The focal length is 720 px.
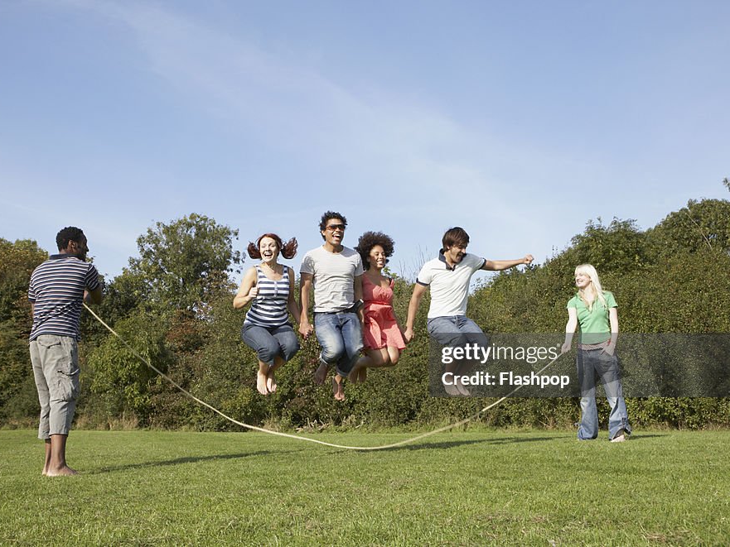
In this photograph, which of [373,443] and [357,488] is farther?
[373,443]

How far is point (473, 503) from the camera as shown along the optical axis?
4.75 metres

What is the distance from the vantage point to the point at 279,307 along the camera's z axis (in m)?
9.08

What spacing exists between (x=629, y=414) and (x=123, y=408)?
1660cm

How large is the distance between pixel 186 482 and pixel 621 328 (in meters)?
12.8

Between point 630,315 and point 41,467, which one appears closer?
point 41,467

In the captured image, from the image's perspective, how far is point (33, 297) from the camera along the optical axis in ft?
25.5

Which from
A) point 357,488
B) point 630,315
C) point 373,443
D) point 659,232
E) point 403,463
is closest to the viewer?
point 357,488

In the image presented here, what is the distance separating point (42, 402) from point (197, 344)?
21.4 meters

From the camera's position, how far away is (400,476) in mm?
6252

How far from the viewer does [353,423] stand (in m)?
20.4

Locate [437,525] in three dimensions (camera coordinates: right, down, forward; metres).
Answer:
(0.42, 1.44, 4.15)

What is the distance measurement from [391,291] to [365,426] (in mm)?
10766

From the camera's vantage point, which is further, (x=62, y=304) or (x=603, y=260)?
(x=603, y=260)

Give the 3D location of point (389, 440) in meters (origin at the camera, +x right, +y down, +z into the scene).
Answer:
(0.47, 3.15, 13.58)

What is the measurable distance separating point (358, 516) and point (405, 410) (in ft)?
50.8

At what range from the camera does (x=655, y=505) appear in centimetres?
462

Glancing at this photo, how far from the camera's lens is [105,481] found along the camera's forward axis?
6534 millimetres

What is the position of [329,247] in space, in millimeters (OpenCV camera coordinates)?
(-459, -340, 9241)

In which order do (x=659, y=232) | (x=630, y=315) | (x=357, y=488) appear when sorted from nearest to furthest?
1. (x=357, y=488)
2. (x=630, y=315)
3. (x=659, y=232)

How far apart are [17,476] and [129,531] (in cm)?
366

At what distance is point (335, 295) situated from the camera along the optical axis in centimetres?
913

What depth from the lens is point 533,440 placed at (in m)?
10.8
